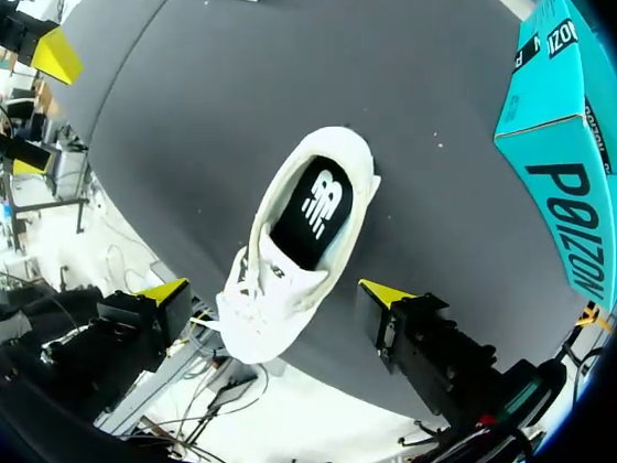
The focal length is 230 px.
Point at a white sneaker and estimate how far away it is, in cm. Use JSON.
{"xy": [309, 219], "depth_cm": 21.5}
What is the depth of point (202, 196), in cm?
29.3
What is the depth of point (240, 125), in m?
0.269
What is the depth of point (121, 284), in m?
1.466
